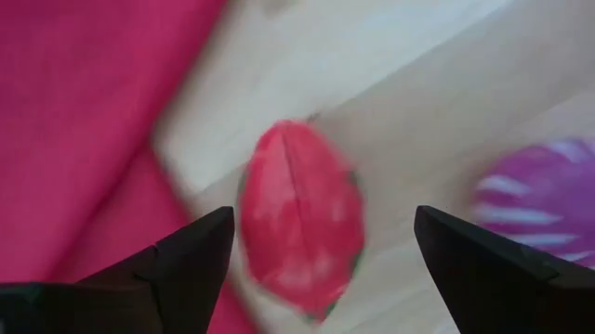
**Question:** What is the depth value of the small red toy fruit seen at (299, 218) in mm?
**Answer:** Roughly 99 millimeters

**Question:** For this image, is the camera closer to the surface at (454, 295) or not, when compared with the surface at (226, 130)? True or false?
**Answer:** True

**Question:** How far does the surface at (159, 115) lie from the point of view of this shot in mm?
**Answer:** Roughly 134 millimeters

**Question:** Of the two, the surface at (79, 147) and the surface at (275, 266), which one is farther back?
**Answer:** The surface at (79, 147)

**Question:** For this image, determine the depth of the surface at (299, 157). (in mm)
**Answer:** Roughly 103 millimeters

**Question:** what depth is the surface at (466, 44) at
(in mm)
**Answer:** Roughly 126 millimeters

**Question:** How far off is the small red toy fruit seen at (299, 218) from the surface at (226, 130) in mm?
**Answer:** Roughly 62 millimeters

